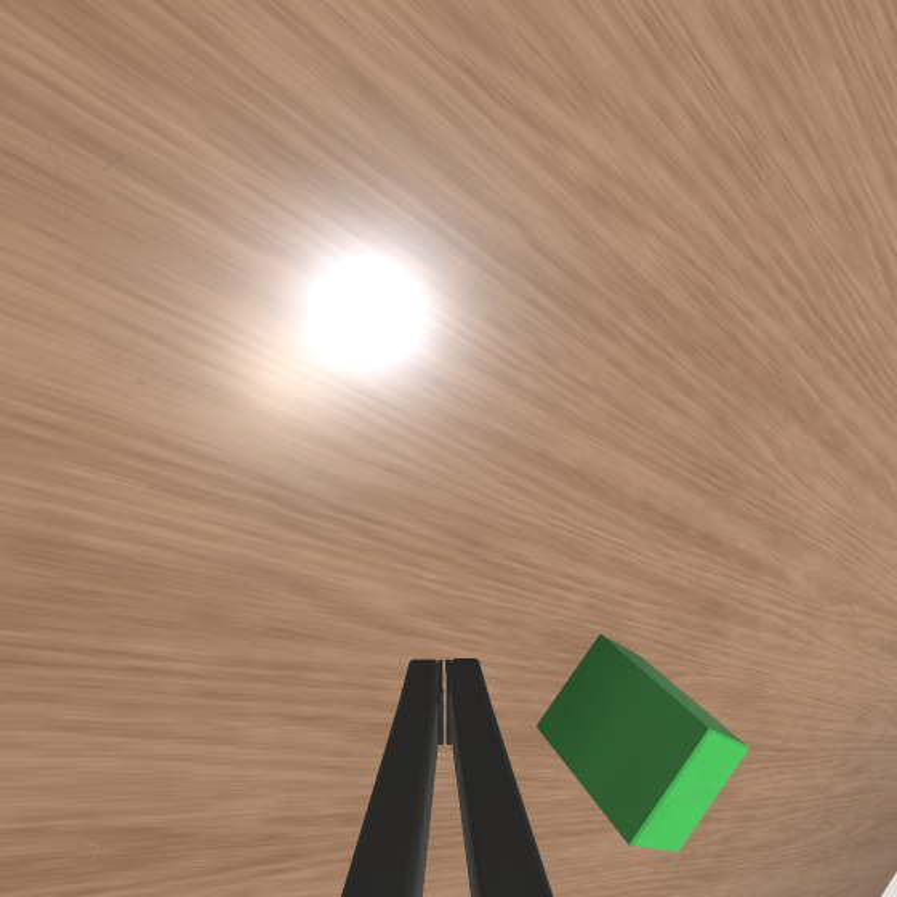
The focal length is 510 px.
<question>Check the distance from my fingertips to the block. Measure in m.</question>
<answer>0.115</answer>
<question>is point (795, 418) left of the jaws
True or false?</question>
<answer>false</answer>
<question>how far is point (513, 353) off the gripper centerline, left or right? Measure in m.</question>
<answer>0.025 right</answer>
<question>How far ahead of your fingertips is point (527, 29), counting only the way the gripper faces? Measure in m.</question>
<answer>0.047</answer>
